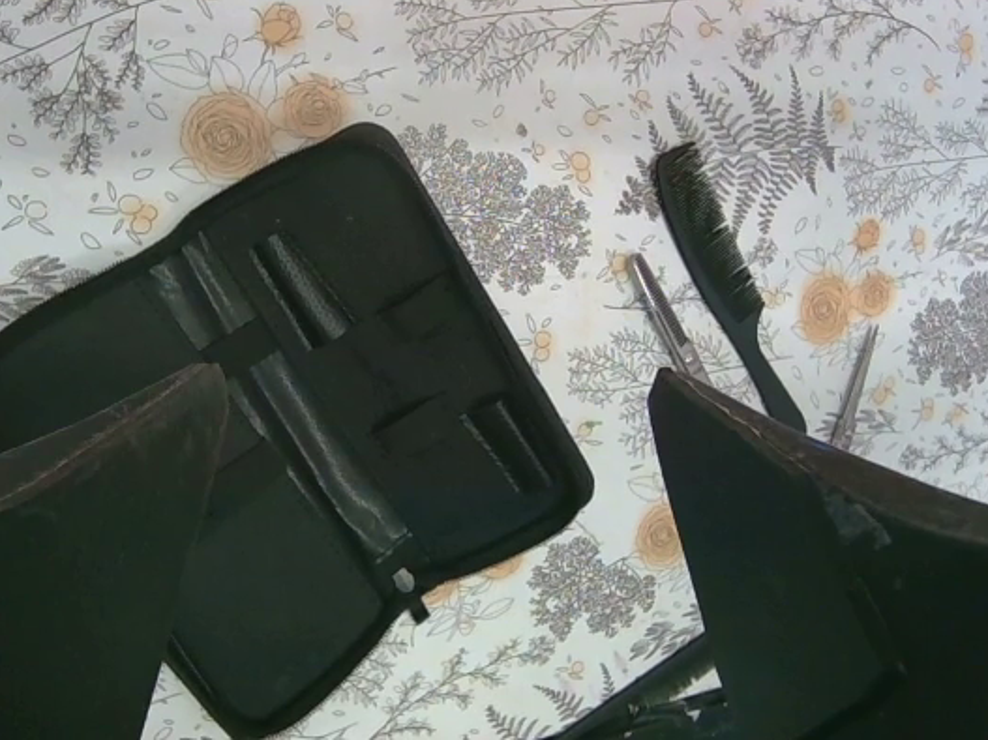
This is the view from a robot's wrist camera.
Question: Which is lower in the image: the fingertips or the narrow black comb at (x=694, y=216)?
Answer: In the image, the fingertips appear lower than the narrow black comb at (x=694, y=216).

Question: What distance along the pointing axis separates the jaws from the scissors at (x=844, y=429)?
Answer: Roughly 15.4 centimeters ahead of the tips.

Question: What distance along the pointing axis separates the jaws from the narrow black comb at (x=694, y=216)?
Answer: Roughly 21.9 centimeters ahead of the tips.

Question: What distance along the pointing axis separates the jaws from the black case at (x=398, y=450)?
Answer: Roughly 8.6 centimeters ahead of the tips.

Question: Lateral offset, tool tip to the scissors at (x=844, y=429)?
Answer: Looks like 25.7 centimeters to the right.

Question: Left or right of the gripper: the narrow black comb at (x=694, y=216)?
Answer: Easy: right.

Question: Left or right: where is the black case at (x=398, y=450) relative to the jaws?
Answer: Left for the black case at (x=398, y=450).

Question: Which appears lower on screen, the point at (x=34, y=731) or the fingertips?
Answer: In the picture, the point at (x=34, y=731) appears lower than the fingertips.

